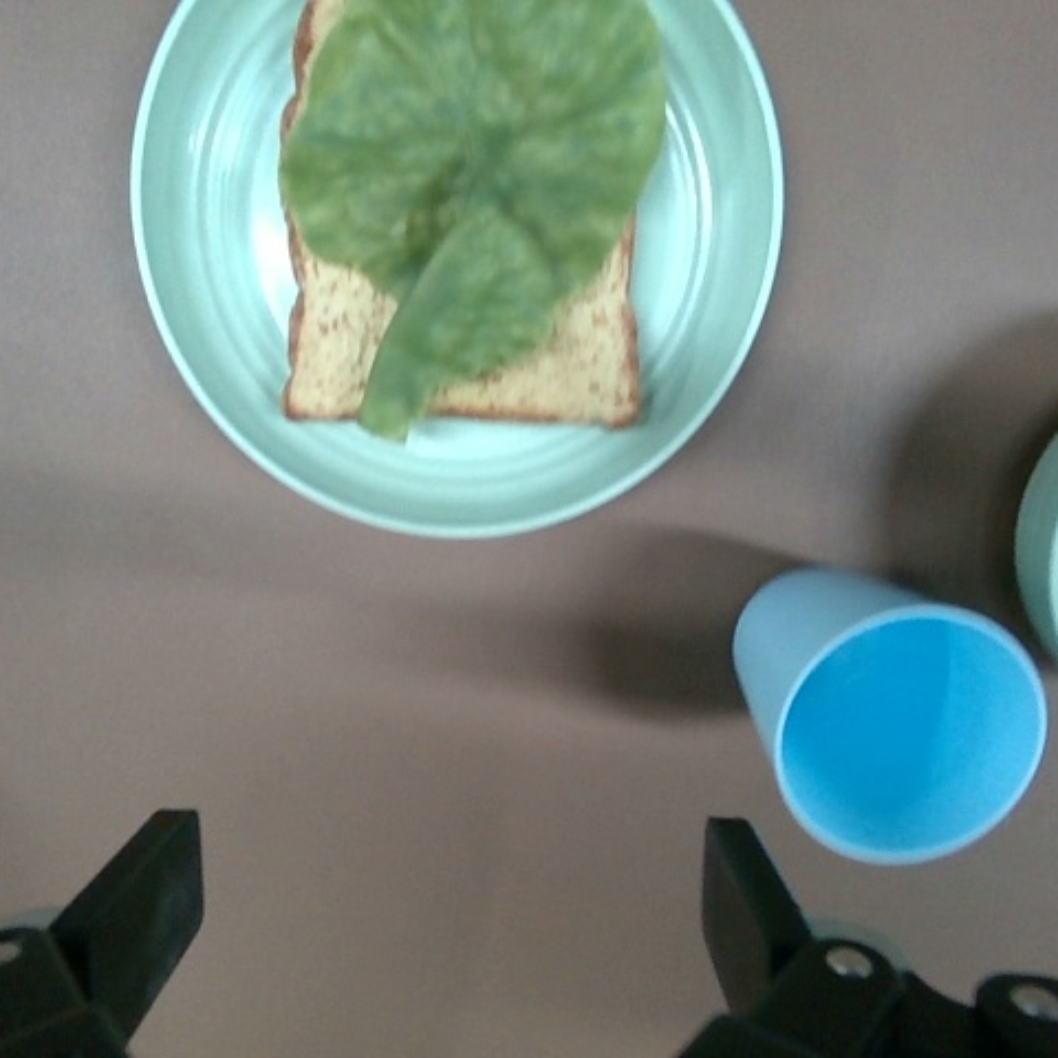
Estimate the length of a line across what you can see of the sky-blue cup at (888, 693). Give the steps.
True size ≈ 7.9 cm
Opposite edges: (836, 850), (921, 595)
Size in the image = sqrt((921 - 836)^2 + (850 - 595)^2) = 269 px
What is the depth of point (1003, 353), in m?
0.295
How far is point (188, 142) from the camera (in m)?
0.263
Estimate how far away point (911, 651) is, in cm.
29.4
